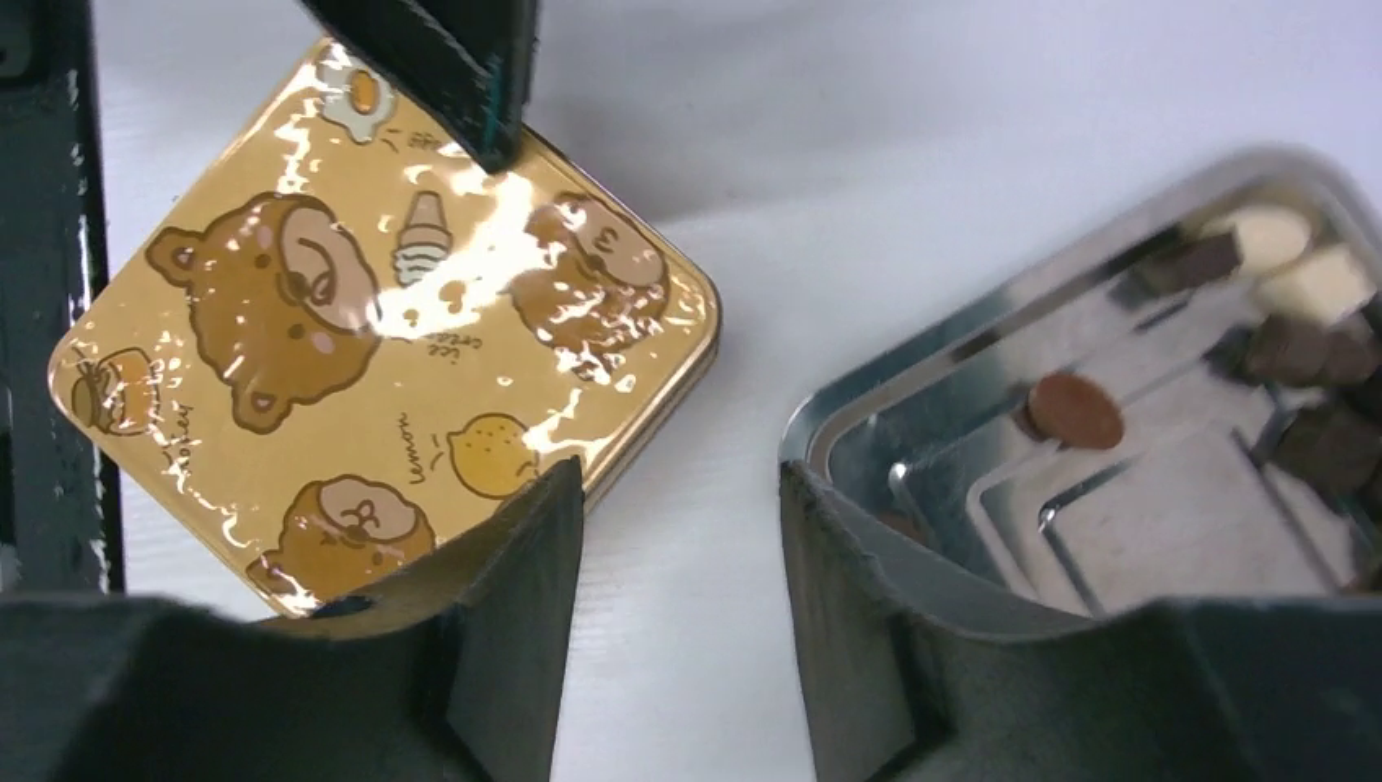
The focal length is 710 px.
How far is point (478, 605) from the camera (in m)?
0.075
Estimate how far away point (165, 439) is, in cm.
24.4
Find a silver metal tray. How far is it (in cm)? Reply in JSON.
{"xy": [1159, 517], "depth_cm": 28.2}
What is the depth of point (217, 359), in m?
0.245
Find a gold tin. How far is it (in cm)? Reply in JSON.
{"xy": [390, 326], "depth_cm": 24.1}
